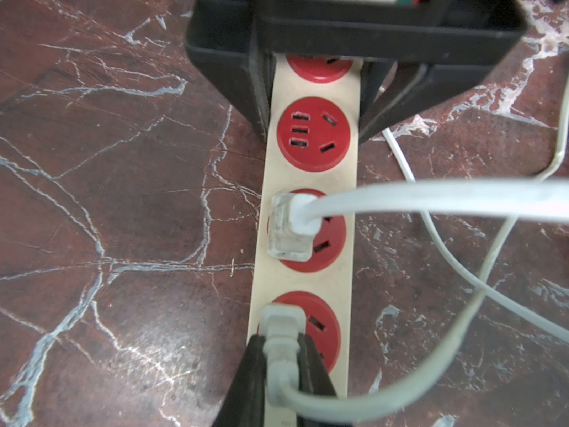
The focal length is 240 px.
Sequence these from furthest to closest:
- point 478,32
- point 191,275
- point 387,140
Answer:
1. point 387,140
2. point 191,275
3. point 478,32

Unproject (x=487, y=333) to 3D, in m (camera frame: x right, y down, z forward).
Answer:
(0.125, 0.069, 0.150)

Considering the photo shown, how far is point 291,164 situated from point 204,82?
86mm

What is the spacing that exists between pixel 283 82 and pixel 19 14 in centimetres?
17.2

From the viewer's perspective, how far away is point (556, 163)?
0.569ft

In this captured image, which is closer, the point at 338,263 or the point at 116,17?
the point at 338,263

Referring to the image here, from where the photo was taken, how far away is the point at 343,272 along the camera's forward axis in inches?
4.27

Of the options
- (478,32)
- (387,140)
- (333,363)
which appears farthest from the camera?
(387,140)

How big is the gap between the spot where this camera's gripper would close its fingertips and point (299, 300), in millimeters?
19

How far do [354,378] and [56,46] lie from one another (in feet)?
0.840

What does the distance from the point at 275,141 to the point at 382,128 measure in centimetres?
4.9

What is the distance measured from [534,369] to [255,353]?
0.183 m

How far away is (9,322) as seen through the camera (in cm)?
12.0

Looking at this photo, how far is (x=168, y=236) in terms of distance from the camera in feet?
0.443

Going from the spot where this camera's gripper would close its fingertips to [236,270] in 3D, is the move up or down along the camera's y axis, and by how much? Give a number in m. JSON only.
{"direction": "up", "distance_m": 0.019}

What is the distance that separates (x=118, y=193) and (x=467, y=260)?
21.7 centimetres

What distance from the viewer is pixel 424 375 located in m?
0.141

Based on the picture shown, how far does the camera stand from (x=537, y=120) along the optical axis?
6.98 inches

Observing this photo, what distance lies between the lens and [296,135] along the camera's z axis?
11.5 cm

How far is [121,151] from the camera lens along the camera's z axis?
139 mm

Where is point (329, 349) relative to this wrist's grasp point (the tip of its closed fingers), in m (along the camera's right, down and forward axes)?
(0.020, 0.004, 0.006)

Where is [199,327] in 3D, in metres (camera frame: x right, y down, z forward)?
(-0.047, 0.058, 0.130)

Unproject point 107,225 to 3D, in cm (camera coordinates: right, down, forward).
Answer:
(-9.9, 0.6, 13.2)

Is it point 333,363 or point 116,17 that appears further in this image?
point 116,17

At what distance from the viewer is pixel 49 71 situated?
0.460 feet

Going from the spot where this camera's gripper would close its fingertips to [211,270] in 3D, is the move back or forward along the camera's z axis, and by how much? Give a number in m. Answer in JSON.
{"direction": "forward", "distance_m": 0.040}

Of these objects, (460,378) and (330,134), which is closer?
(330,134)
